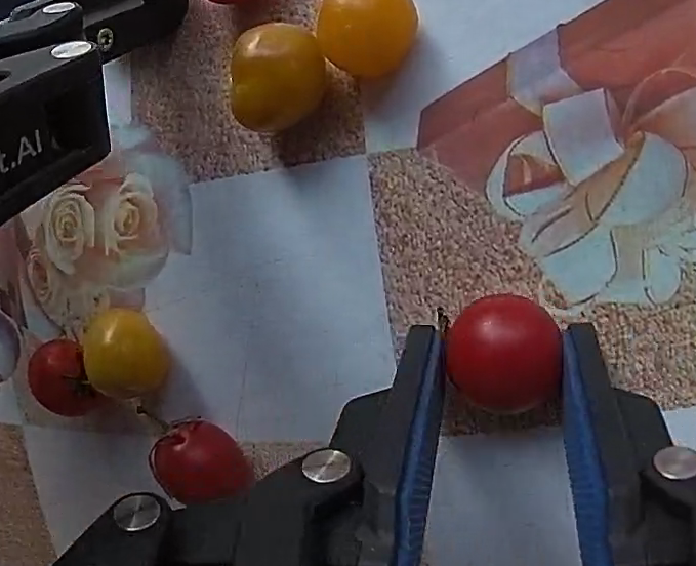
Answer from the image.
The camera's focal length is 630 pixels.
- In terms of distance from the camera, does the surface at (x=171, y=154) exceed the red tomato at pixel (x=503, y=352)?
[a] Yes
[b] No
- [a]
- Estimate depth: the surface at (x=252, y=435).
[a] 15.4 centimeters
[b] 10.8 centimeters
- [a]
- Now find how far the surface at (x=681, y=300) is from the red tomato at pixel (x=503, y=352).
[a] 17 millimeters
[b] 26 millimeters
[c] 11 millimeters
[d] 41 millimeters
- [d]
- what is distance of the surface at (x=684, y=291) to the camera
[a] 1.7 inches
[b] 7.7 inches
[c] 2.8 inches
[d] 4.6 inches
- [d]
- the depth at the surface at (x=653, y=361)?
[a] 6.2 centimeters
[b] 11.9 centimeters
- [b]
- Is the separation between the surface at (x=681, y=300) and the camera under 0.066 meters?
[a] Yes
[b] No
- [b]
